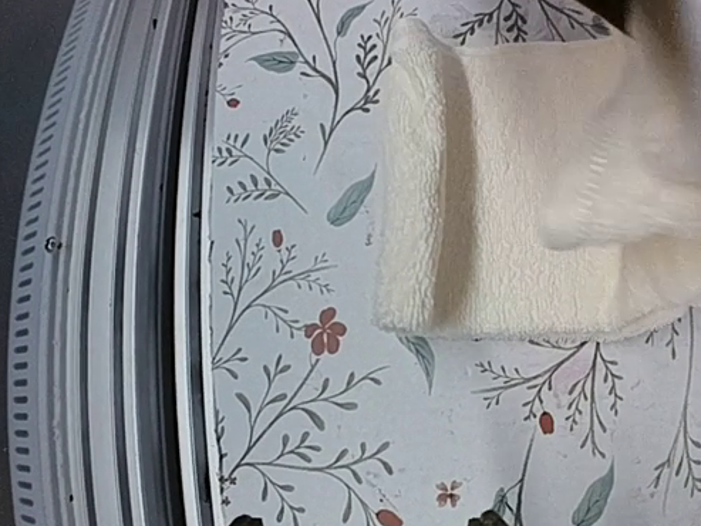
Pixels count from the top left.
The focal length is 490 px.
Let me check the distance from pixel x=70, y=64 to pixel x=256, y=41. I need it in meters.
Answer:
0.189 meters
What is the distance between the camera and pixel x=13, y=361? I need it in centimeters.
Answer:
26.2 centimeters
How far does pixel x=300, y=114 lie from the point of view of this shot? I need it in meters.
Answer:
0.230 meters
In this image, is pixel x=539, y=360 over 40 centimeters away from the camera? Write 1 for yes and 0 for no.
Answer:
0
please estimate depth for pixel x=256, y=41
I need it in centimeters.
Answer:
25.6 centimeters
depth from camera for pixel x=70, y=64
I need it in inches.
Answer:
12.8 inches
